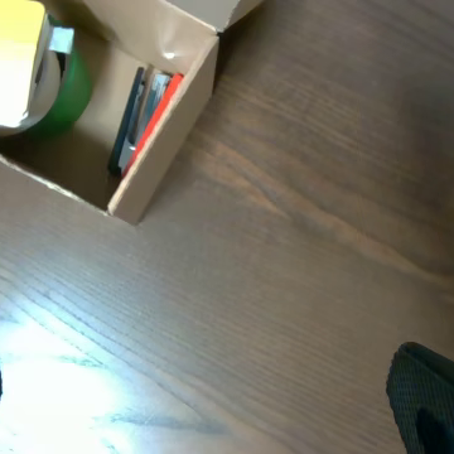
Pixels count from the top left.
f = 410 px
Identify whether the box located at (135, 33) is left or right of the gripper in the image.
=> left
Is it an upward or downward move in the gripper's image to point at the box located at (135, 33)?
=> up
Could you estimate how far the box located at (135, 33) is from the camera in cm?
=> 30.9 centimeters
